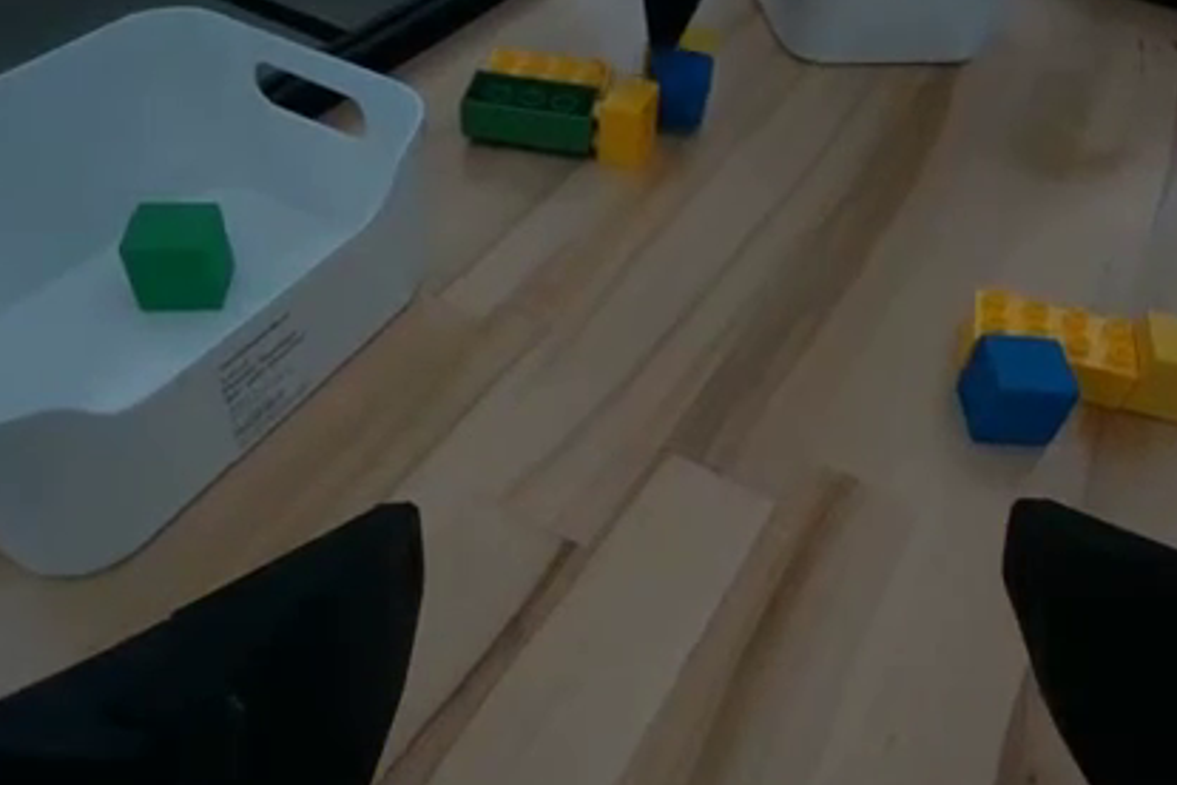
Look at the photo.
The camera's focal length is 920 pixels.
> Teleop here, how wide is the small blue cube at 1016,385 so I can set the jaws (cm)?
4.1 cm
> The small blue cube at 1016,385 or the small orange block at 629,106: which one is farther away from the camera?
The small orange block
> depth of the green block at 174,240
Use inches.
13.3 in
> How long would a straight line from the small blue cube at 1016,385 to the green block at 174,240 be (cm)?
31.0 cm
